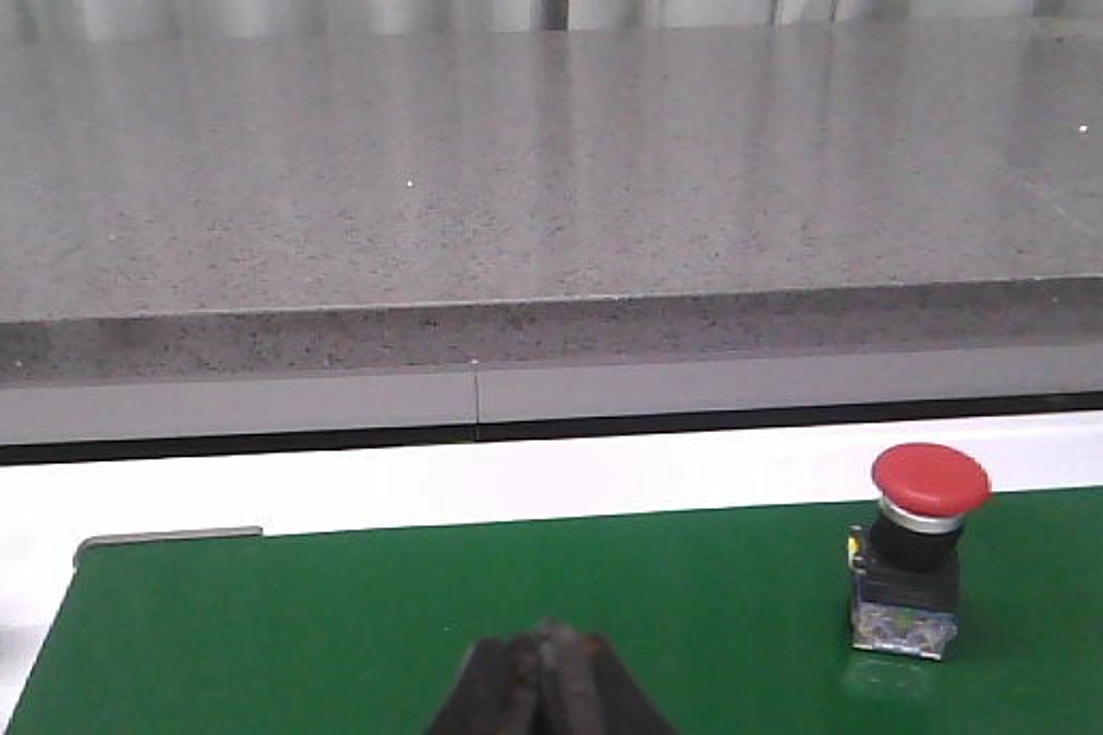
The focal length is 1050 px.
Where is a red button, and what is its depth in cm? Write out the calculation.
Pixel: (926, 479)
Endpoints: (875, 479), (988, 479)
Size in the image = 988 - 875 = 113 px
Physical size: about 3.8 cm
Depth = focal length * physical size / size in the image = 1050 * 3.8 / 113 = 35.3 cm
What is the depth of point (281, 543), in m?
0.447
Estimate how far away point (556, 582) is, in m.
0.424
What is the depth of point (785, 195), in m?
0.692
